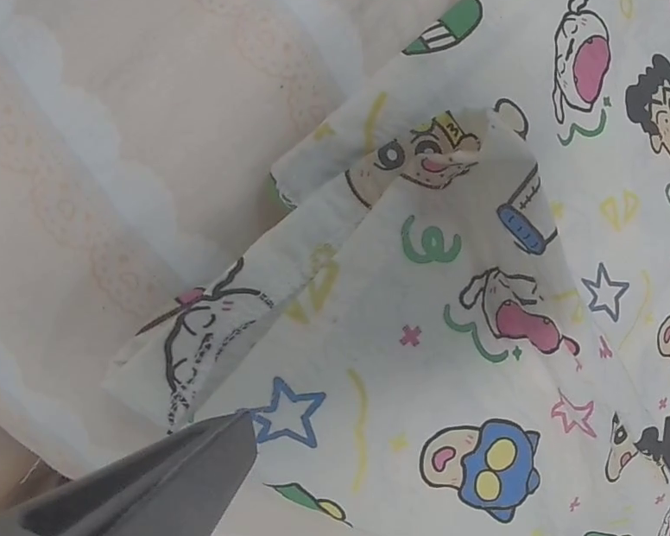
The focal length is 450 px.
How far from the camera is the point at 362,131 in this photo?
0.137m

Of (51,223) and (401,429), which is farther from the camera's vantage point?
(401,429)

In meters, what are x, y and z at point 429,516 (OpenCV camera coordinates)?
(0.032, 0.098, 0.164)

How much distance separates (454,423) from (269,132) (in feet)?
0.388

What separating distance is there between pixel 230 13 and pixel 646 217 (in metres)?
0.192

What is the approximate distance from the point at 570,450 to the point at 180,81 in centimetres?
21.2

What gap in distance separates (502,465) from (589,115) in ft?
0.494

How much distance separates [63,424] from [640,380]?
0.249 m

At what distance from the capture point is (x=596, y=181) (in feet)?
0.536

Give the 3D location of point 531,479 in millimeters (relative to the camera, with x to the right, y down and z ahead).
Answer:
(80, 94, 174)

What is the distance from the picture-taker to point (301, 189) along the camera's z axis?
0.441 ft

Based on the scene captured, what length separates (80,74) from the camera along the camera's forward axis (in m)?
0.123

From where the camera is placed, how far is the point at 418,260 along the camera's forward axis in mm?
141

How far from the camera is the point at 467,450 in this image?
0.161 m

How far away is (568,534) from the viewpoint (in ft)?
0.640

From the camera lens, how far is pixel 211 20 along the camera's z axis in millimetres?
128

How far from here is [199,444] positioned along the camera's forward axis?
3.24 inches

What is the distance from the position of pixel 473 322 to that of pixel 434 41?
9.9 cm

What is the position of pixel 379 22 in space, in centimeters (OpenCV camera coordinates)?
(1.2, -8.2, 13.7)
